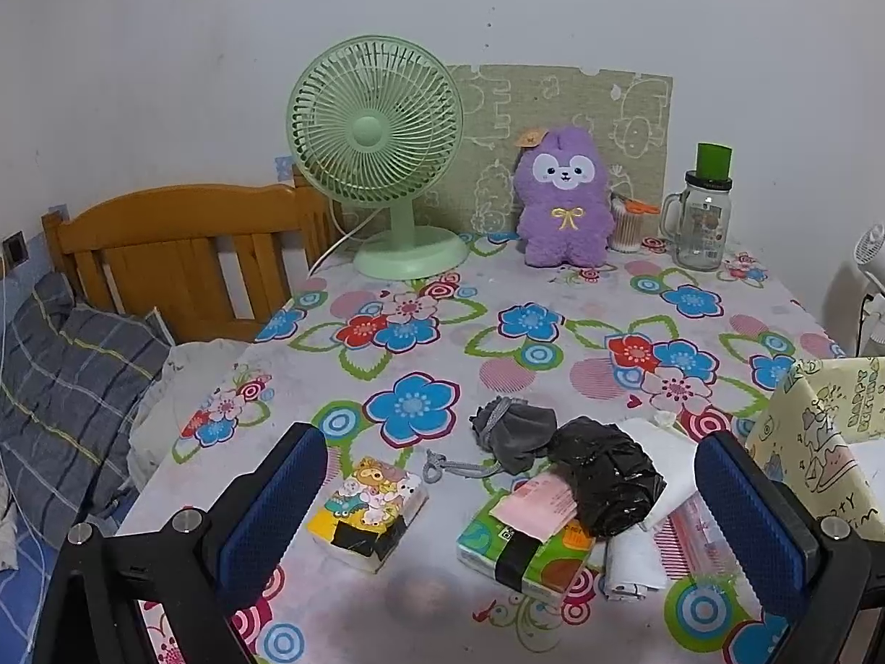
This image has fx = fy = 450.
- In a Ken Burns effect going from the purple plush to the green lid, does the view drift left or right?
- Right.
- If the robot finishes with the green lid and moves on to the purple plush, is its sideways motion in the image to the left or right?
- Left.
